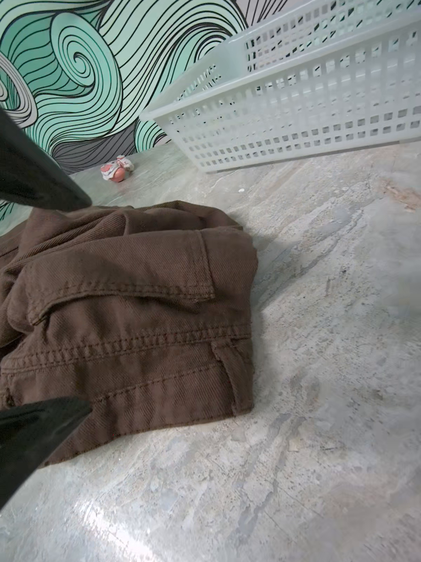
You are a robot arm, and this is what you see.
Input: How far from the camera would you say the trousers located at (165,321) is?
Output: The camera is 15.9 cm from the trousers located at (165,321).
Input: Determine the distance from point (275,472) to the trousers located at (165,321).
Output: Just about 10.8 cm.
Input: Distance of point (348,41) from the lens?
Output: The camera is 19.7 cm from point (348,41).
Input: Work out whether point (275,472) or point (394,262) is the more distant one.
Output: Point (394,262) is the more distant one.
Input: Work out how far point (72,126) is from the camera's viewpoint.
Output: It's about 69.0 cm away.
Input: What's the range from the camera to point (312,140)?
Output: About 28.5 cm.
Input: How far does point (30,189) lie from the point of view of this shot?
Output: Roughly 8.2 cm.
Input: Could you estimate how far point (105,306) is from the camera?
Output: I'd estimate 15.4 cm.
